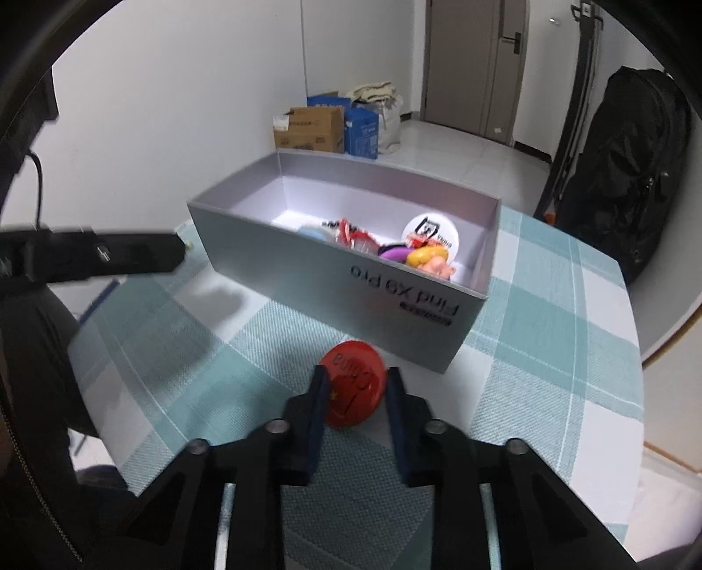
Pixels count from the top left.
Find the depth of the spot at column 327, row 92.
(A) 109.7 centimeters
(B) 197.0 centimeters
(A)
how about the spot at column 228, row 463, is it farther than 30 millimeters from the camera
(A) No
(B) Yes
(B)
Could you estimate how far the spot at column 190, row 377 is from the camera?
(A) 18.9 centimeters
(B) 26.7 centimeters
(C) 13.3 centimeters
(C)
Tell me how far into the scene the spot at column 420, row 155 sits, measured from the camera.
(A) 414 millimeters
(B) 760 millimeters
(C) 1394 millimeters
(C)
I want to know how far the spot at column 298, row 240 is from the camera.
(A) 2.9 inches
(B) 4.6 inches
(B)
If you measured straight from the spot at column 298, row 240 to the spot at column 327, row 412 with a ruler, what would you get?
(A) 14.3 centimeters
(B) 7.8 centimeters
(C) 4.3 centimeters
(B)
